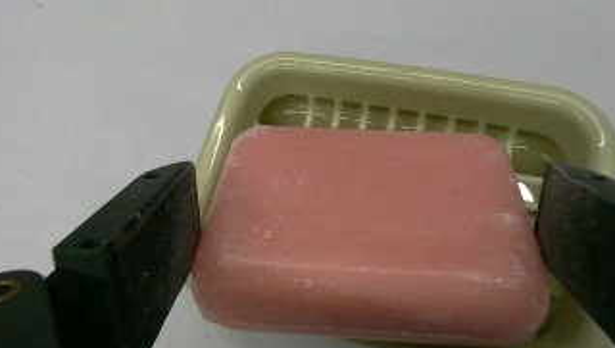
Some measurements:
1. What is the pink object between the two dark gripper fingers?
A bar of soap
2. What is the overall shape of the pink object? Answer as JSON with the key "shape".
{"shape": "rounded rectangular block"}
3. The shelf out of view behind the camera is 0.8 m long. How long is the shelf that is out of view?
0.8 m
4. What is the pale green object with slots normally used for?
It is used to hold a bar of soap and let water drain away.
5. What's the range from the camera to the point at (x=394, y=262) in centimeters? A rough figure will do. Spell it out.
Eight centimetres
